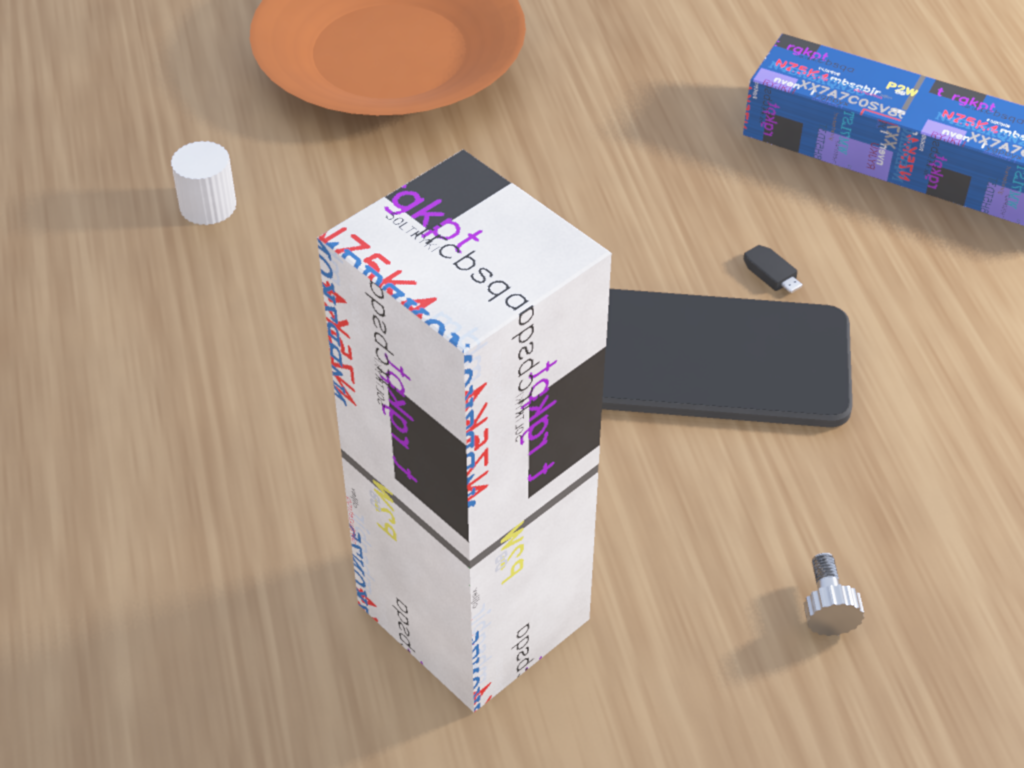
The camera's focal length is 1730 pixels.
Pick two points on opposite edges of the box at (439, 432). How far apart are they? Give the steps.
Physical span: about 10.2 cm
Edge pixels: (340, 444), (601, 415)
Span in the image = sqrt((601 - 340)^2 + (444 - 415)^2) = 263 px
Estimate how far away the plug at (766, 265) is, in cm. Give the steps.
Physical span: about 3.3 cm
Edge pixels: (748, 250), (797, 289)
Span in the image = sqrt((797 - 748)^2 + (289 - 250)^2) = 63 px
Depth = focal length * physical span / span in the image = 1730 * 3.3 / 63 = 90.6 cm
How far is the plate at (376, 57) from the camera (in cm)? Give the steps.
Physical span: about 14.6 cm
Edge pixels: (255, 57), (516, 57)
Span in the image = 516 - 255 = 261 px
Depth = focal length * physical span / span in the image = 1730 * 14.6 / 261 = 96.8 cm
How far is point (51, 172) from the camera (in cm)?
93.4
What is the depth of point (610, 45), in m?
1.009
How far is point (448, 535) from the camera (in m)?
0.634
